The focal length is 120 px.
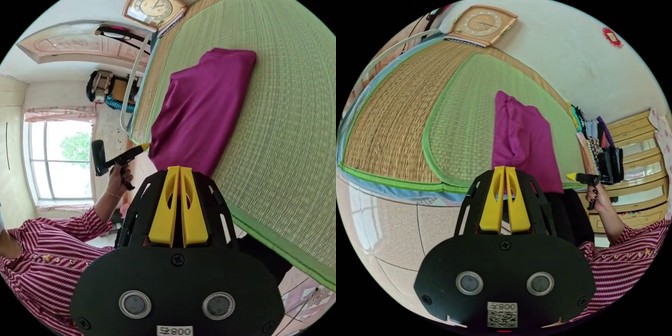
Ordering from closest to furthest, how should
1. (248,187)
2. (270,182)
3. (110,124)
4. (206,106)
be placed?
(270,182)
(248,187)
(206,106)
(110,124)

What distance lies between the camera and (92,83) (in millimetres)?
1440

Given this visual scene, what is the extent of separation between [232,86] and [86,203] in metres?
4.237

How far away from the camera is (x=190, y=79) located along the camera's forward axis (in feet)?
0.889

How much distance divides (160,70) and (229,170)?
0.646m

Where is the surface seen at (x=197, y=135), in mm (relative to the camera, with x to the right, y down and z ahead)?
(66, -74, 252)

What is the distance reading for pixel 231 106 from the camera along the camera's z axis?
0.600ft

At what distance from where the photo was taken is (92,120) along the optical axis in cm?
229.7

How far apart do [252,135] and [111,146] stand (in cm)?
319.1

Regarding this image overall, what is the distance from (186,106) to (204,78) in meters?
0.095

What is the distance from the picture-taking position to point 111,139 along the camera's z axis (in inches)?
110.05

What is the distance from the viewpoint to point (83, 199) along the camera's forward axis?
3.186 m

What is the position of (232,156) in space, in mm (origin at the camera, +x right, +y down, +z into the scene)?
(114, -20, 184)

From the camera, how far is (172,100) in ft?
1.065

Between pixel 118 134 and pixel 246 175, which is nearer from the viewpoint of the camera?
pixel 246 175

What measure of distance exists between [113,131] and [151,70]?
2480mm

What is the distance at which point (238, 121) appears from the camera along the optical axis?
0.584ft

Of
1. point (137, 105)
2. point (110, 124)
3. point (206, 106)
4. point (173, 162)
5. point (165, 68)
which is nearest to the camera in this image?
point (206, 106)

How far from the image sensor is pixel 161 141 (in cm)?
36.2

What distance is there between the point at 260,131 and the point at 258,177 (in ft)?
0.249

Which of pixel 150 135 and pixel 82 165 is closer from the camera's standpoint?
pixel 150 135

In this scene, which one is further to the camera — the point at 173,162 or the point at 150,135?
the point at 150,135

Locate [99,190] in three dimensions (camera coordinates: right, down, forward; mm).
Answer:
(-2115, 682, 3188)
